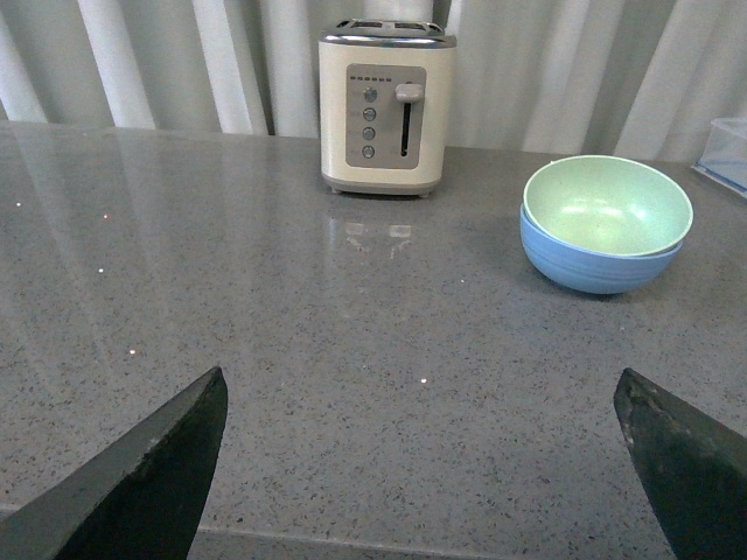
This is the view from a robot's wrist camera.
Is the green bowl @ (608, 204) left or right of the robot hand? right
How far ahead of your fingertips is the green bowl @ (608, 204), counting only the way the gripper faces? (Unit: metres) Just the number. 0.349
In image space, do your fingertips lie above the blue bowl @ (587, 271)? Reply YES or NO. NO
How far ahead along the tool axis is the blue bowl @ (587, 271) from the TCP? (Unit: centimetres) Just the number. 25.8
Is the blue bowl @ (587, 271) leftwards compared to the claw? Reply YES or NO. NO
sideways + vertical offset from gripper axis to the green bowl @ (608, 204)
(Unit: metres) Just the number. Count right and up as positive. (0.219, -0.085)
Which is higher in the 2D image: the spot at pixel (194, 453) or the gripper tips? the gripper tips
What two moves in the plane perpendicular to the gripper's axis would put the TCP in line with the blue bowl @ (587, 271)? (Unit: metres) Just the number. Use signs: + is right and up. (0.168, -0.110)
